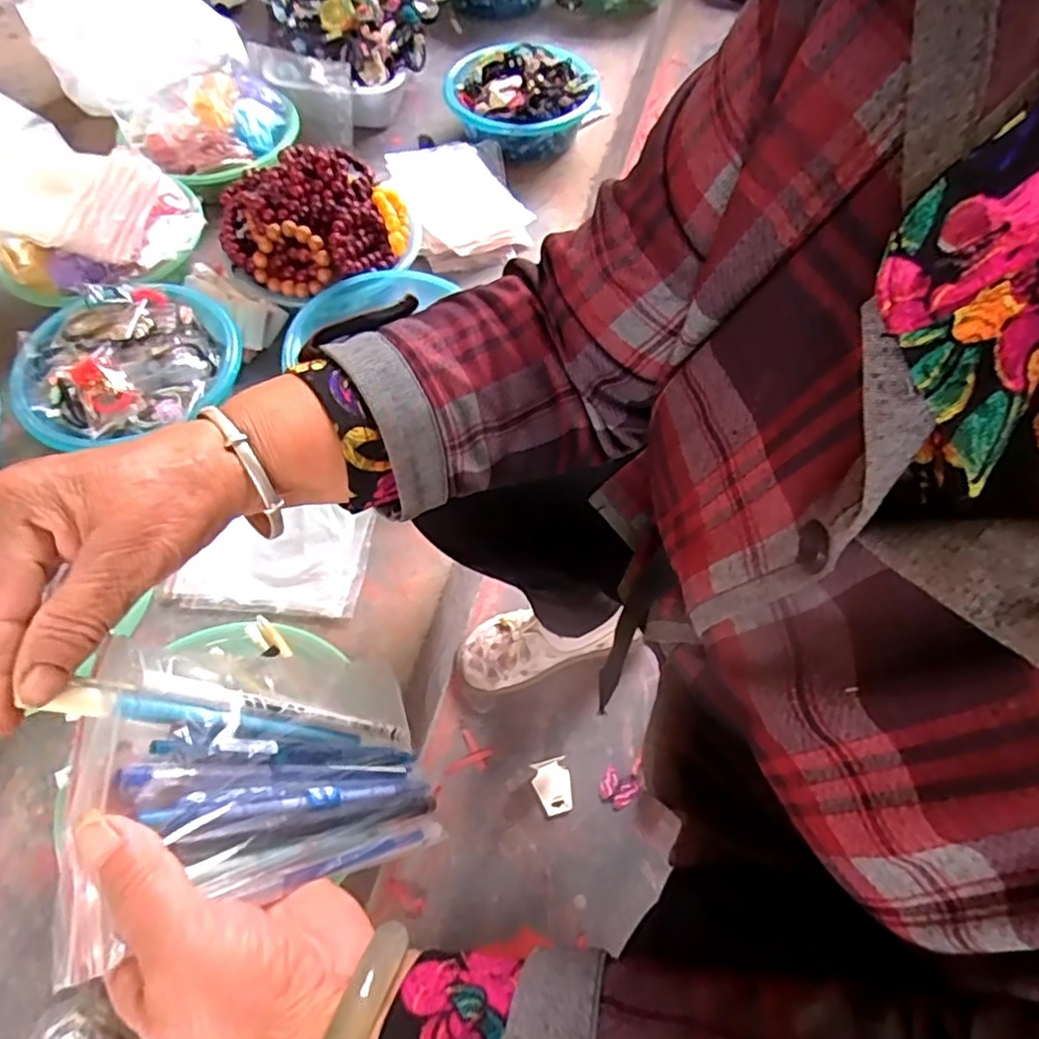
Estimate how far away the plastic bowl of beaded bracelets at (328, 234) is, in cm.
77.4
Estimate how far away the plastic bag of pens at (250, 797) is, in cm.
28.8
